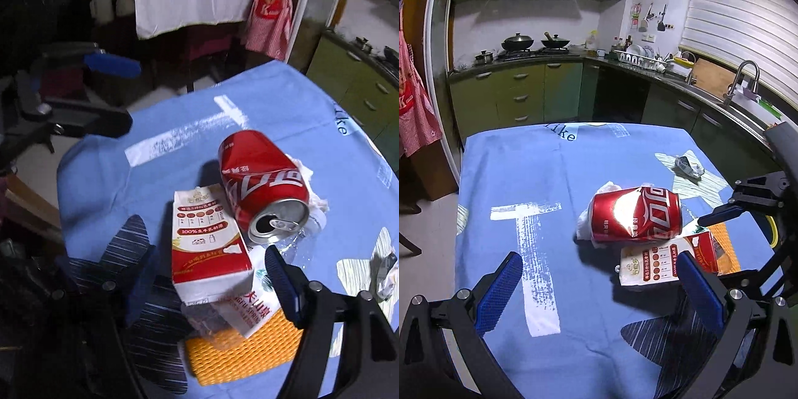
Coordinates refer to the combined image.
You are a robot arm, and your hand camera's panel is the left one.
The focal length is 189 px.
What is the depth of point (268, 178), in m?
0.139
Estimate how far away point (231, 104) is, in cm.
31.0
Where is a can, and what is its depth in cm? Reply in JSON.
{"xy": [260, 178], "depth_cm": 14.4}
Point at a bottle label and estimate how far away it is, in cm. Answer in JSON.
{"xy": [254, 313], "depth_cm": 12.7}
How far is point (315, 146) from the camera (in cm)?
28.2
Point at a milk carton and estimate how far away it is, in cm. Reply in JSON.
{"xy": [207, 243], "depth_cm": 13.6}
